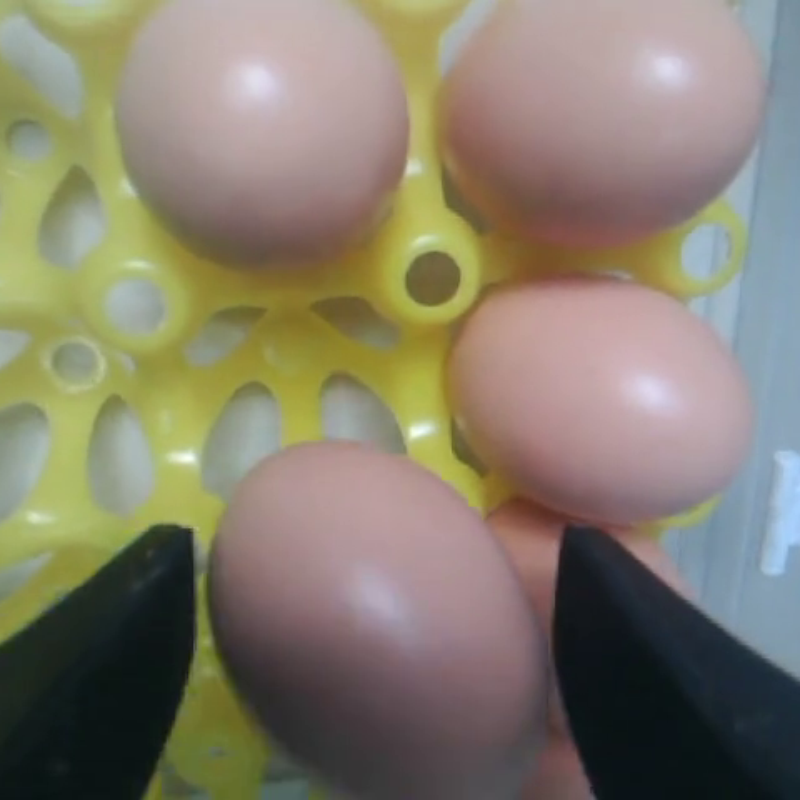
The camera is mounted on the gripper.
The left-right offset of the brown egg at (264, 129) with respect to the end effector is 14 millimetres to the left.
